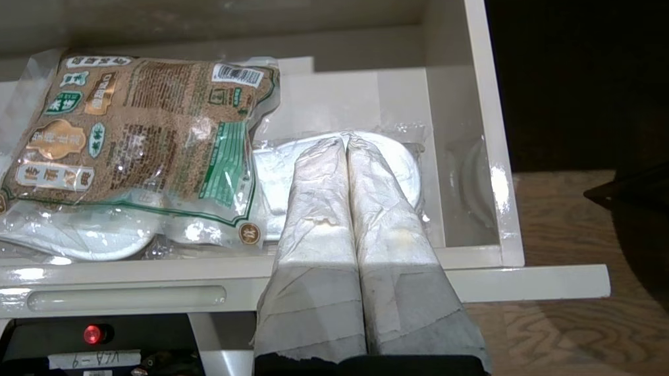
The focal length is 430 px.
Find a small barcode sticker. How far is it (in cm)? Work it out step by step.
Position in the image: (225, 72)
Edges: (213, 72), (260, 79)
Span in the image = √((260 - 213)² + (79 - 72)²) = 48 px
True span ≈ 5.3 cm
Depth = focal length · true span / span in the image = 430 · 5.3 / 48 = 47.5 cm
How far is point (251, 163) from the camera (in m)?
0.442
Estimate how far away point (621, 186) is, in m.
0.805
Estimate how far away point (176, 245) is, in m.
0.424
